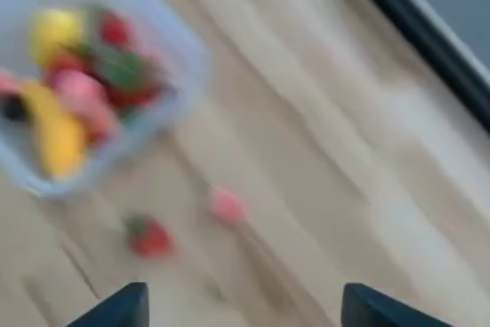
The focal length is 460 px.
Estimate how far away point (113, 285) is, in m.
0.37
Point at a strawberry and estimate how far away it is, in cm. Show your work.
Pixel: (150, 238)
Edges: (129, 236), (169, 236)
Apparent size = 169 - 129 = 40 px
Real size ≈ 3.3 cm
Depth = focal length · real size / apparent size = 460 · 3.3 / 40 = 38.0 cm
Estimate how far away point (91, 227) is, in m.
0.38
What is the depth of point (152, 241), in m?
0.37
